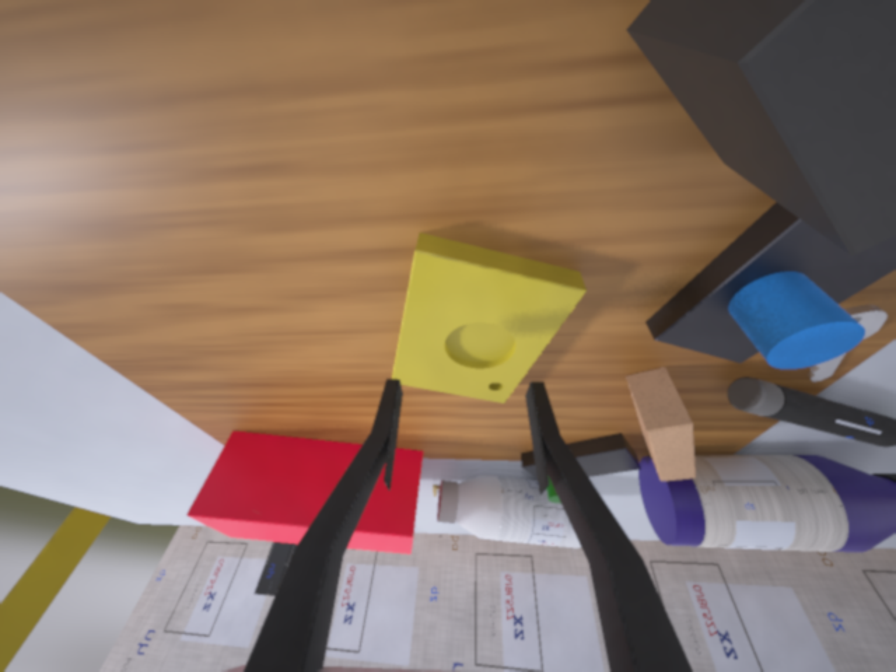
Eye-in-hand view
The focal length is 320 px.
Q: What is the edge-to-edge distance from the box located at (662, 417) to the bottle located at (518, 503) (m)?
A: 0.087 metres
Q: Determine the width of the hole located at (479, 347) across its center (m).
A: 0.029 metres
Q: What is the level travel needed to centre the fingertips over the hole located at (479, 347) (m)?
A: 0.007 metres
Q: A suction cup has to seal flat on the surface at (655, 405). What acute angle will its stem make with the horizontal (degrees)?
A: 0 deg
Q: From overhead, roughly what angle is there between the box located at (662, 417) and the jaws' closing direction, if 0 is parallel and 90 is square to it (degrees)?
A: 60 deg
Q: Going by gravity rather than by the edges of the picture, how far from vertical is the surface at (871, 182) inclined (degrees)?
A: 90 deg
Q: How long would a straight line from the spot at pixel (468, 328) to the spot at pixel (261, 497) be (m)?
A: 0.186 metres
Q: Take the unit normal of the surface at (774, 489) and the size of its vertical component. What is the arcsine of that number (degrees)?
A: 4 deg
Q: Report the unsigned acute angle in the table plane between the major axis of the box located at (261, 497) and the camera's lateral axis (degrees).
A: 6 deg
